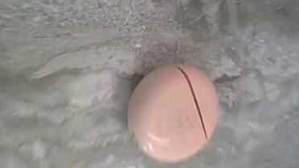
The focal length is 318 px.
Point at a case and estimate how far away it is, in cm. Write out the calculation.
Location: (174, 113)
Opposite edges: (173, 64), (173, 161)
Span in pixels = 161 − 64 = 97 px
Physical span ≈ 4.8 cm
Distance from the camera = focal length × physical span / span in pixels = 318 × 4.8 / 97 = 15.7 cm
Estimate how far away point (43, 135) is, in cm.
14.3
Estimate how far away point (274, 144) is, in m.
0.225
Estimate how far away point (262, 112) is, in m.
0.211
